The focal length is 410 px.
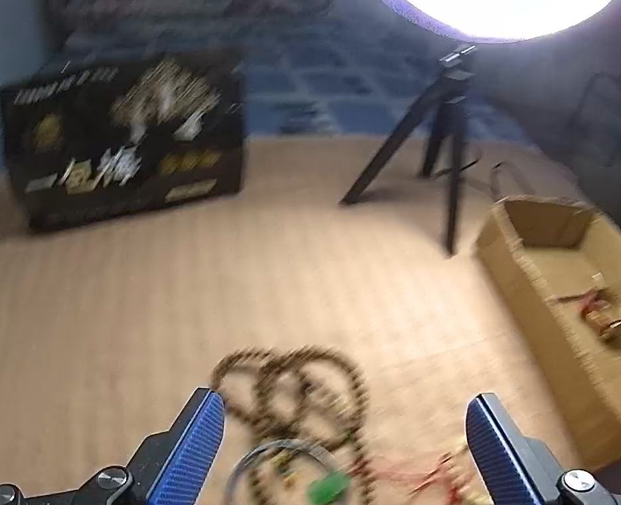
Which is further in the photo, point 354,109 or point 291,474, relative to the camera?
point 354,109

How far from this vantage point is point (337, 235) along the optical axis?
39.1 cm

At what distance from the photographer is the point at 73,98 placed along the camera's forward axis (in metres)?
0.297

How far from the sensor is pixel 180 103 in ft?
1.123

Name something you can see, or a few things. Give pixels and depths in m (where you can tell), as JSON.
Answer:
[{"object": "blue bangle", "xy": [290, 493]}, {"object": "tan bedcover", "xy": [41, 337], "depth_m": 0.271}, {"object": "green charm", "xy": [327, 490], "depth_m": 0.219}]

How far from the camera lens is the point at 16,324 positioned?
0.900 feet

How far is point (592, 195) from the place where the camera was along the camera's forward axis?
1230 millimetres

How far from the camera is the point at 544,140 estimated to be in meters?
1.472

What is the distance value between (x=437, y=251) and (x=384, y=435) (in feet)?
0.669

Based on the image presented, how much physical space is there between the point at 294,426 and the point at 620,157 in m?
2.111

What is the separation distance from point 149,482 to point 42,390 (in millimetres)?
242

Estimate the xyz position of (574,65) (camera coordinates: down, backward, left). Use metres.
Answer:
(-0.946, -1.528, -1.243)

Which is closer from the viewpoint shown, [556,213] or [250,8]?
[556,213]

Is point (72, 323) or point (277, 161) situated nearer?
point (72, 323)

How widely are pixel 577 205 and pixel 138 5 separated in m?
0.975

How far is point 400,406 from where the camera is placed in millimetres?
269

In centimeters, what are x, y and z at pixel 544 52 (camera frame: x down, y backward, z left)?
(-100.7, -158.3, -110.6)

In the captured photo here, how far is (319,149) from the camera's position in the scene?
50.1cm
